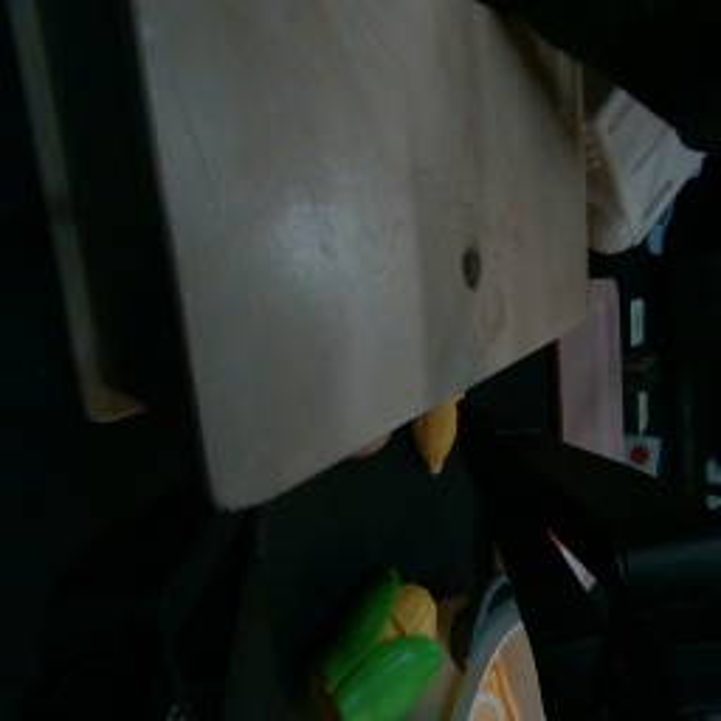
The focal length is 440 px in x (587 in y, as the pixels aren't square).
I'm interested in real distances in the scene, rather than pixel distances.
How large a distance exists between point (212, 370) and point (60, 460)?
107 millimetres

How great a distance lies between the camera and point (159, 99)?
0.059 metres

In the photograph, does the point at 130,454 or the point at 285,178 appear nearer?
the point at 285,178

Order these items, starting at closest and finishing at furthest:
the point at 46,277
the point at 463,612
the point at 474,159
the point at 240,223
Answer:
the point at 240,223, the point at 474,159, the point at 46,277, the point at 463,612

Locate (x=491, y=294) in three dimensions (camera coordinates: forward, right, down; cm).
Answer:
(11.0, 3.3, -1.3)

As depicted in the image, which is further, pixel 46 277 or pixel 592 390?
pixel 592 390

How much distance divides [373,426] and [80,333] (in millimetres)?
104

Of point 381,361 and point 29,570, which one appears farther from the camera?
point 29,570

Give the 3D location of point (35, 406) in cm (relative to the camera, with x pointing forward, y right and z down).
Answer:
(13.4, -10.0, 1.0)

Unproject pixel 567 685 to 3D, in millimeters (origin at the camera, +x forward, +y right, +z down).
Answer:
(98, 46, 54)

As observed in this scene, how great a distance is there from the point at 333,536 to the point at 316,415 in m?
0.148

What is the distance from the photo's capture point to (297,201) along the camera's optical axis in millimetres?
73

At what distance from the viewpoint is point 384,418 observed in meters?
0.087

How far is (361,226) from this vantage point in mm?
82

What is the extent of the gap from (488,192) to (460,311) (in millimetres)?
25

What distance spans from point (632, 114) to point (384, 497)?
172 mm

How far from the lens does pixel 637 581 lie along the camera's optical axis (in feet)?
0.233

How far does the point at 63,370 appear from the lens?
0.139m

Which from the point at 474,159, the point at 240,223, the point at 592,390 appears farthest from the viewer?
the point at 592,390

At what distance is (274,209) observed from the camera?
0.071 m

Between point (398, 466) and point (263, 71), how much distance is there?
192 mm

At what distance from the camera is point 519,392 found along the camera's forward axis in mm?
323

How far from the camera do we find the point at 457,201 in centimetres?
10.0
